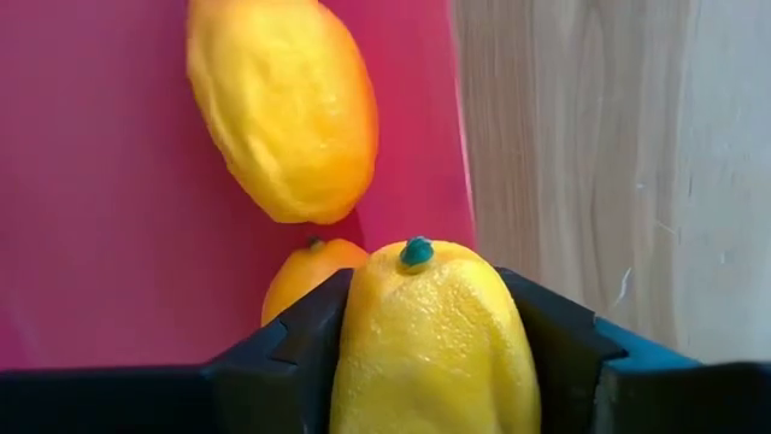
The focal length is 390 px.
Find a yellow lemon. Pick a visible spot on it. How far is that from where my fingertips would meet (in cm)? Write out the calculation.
Where the fingertips would meet: pixel (430, 283), depth ~ 10.9 cm
Yellow lemon: pixel (435, 375), depth ~ 6.6 cm
Ahead = object depth - fingertip depth = 6.6 - 10.9 = -4.3 cm
Right of the fingertips ~ -0.3 cm
Down from the fingertips ~ 0.9 cm
Distance = sqrt(ahead**2 + right**2 + down**2) = sqrt((-4.3)**2 + (-0.3)**2 + 0.9**2) = 4.4 cm
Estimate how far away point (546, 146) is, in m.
0.14
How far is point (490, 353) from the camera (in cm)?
6.8
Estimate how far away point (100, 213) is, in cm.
15.9
